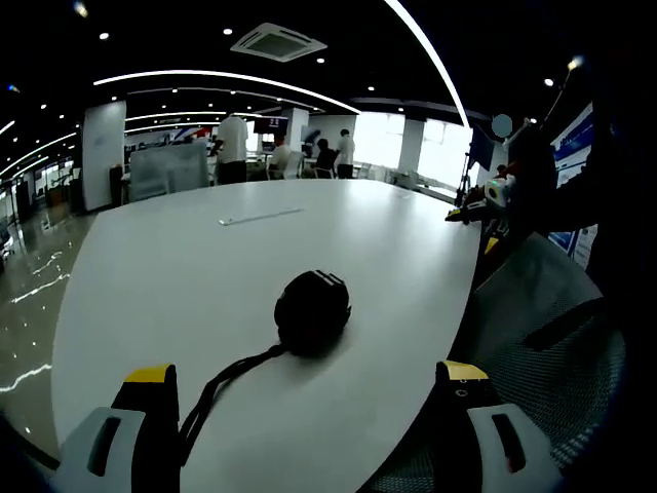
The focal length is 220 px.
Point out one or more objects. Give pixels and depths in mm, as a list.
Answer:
- strap (214, 387): 175 mm
- tape measure (313, 309): 225 mm

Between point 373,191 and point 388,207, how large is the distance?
1.175 ft

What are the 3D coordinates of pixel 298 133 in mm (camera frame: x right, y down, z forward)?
(-667, -4288, 6465)

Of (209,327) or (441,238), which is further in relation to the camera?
(441,238)

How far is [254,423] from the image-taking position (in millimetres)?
154

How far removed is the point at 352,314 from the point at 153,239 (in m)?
0.488

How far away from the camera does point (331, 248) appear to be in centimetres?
48.3

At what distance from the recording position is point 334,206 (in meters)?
0.782

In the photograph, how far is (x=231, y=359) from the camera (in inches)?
8.39

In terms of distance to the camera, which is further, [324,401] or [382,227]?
[382,227]

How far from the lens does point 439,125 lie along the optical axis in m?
4.762

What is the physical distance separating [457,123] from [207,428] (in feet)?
23.731

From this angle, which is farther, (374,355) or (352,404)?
(374,355)

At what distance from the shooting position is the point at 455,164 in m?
4.801

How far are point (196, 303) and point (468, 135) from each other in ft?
22.524

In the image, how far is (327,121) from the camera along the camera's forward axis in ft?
21.454

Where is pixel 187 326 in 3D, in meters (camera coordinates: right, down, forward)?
(-0.171, 0.086, 0.240)

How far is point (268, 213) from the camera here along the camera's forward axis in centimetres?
64.9
